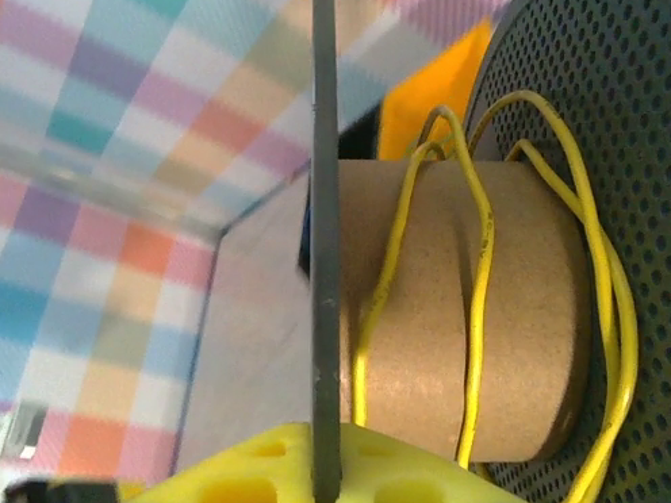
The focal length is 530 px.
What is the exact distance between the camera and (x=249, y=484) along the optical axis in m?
0.071

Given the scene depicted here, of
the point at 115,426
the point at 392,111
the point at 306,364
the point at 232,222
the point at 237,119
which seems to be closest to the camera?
the point at 392,111

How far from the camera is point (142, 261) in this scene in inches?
37.85

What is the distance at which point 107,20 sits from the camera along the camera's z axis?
2.019 ft

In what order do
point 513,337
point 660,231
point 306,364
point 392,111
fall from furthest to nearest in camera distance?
point 306,364, point 392,111, point 513,337, point 660,231

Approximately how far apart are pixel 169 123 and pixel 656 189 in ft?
2.433

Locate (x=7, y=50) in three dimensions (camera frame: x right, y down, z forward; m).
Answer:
(-0.430, -0.264, 0.673)

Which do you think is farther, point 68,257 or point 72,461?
point 68,257

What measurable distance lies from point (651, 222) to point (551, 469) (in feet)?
0.287

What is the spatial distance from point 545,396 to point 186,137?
74.0 centimetres

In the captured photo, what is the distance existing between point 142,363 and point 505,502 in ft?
3.033

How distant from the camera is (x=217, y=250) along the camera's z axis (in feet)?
3.469

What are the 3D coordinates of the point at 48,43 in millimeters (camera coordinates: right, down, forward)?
(-366, -265, 657)

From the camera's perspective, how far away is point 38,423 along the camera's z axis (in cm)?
43.1

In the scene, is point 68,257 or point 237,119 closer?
point 237,119

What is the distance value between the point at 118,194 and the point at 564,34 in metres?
0.912

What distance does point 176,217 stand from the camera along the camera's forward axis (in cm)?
100.2

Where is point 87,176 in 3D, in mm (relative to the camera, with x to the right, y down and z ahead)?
(-440, -133, 920)

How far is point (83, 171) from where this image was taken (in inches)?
35.94

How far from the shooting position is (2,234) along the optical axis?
0.831 metres

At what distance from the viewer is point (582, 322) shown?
155 mm

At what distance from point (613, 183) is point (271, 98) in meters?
0.613
